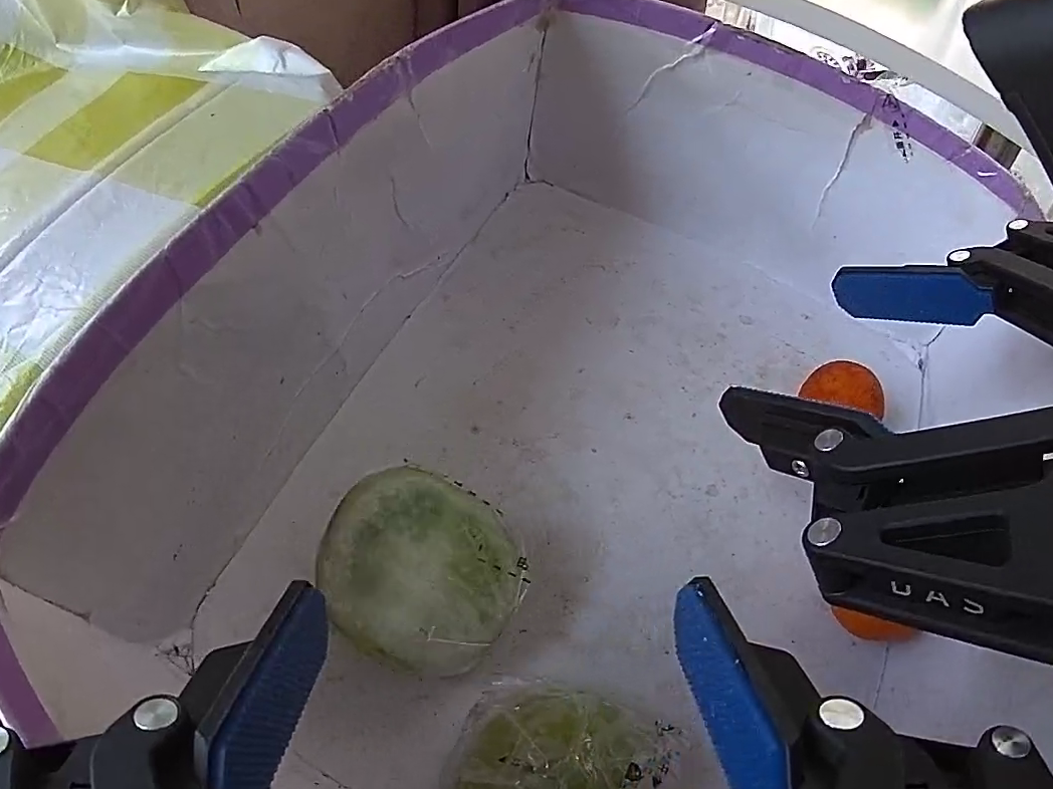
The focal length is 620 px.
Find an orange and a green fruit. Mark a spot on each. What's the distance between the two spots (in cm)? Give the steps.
Orange: at (845, 383), depth: about 18.8 cm
Green fruit: at (421, 569), depth: about 17.3 cm
Offset across the image: about 15.0 cm
Depth offset = 18.8 - 17.3 = 1.5 cm
Total distance = sqrt(offset across the image^2 + depth offset^2) = sqrt(15.0^2 + 1.5^2) = 15.1 cm
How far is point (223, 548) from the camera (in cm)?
19.5
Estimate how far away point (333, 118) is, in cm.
15.5
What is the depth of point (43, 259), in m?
0.13
